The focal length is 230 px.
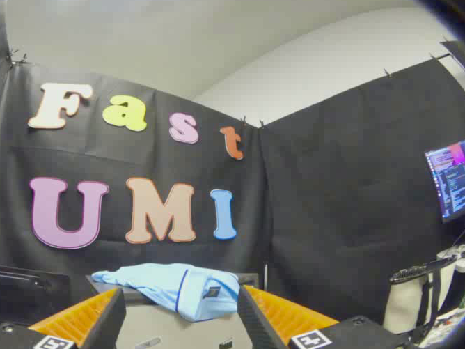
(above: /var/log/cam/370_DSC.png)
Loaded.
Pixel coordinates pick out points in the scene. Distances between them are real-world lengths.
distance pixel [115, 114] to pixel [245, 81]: 1.79 m
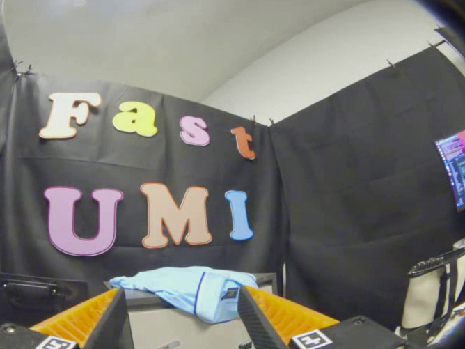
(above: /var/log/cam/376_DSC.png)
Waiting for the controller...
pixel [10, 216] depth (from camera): 0.49 m
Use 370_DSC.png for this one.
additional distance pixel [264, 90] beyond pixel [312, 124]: 0.62 m
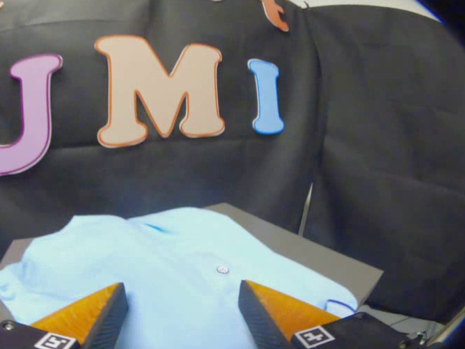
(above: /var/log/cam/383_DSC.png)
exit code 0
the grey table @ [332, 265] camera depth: 0.21 m
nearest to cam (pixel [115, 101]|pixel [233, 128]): pixel [115, 101]
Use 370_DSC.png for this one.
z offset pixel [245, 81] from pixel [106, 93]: 1.40 m
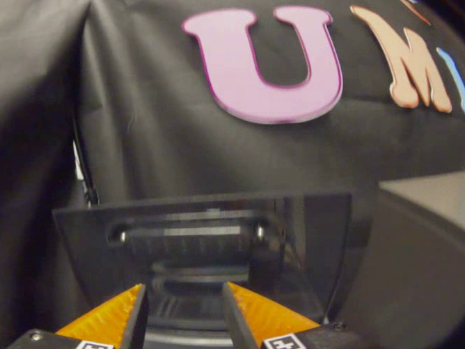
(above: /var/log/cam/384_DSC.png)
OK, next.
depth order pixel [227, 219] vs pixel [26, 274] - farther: pixel [26, 274]
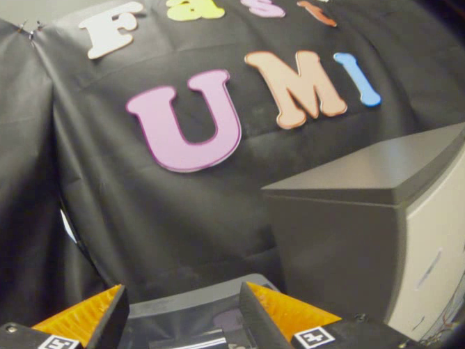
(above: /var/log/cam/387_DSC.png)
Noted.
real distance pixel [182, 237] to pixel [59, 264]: 0.33 m
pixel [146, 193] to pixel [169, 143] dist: 0.16 m
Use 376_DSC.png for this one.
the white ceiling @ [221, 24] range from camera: 1.81 m
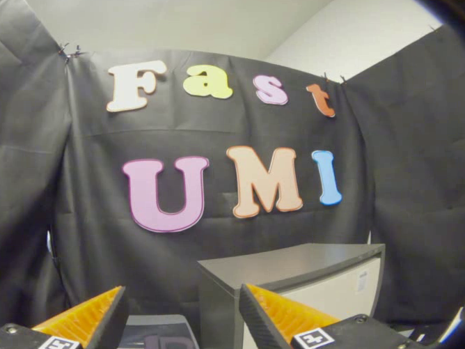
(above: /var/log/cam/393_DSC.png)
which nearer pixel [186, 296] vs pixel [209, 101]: pixel [186, 296]
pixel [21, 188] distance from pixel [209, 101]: 0.81 m
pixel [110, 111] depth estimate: 0.76 m
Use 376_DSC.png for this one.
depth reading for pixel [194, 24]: 1.75 m
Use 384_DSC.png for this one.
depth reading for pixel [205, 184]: 0.41 m
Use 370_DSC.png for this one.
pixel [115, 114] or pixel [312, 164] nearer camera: pixel [115, 114]
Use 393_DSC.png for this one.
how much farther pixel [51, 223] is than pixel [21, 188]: 0.12 m
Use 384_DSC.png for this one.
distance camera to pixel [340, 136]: 0.39 m
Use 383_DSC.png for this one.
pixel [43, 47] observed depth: 0.30 m
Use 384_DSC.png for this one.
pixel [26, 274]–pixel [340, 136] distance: 0.62 m
